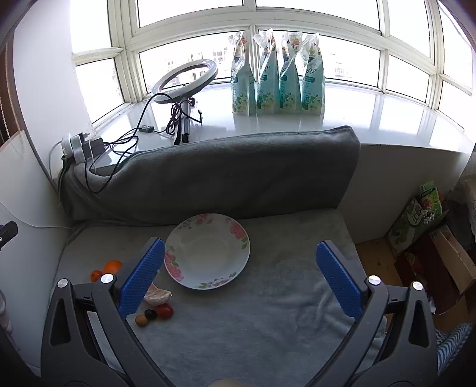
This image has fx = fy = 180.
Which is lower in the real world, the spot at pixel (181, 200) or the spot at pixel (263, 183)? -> The spot at pixel (181, 200) is lower.
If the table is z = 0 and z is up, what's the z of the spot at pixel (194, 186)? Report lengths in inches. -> Its height is 4.5 inches.
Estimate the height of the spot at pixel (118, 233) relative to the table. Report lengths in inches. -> It's 0.0 inches up.
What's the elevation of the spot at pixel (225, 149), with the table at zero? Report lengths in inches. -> Its height is 7.2 inches.
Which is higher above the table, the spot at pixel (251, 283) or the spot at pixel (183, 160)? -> The spot at pixel (183, 160) is higher.
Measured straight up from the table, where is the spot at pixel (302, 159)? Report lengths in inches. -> Its height is 6.2 inches.
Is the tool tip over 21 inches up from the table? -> No
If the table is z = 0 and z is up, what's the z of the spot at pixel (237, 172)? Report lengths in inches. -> It's 5.4 inches up.
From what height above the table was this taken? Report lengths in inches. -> It's 13.4 inches up.
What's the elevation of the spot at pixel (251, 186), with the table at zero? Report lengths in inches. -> Its height is 3.8 inches.
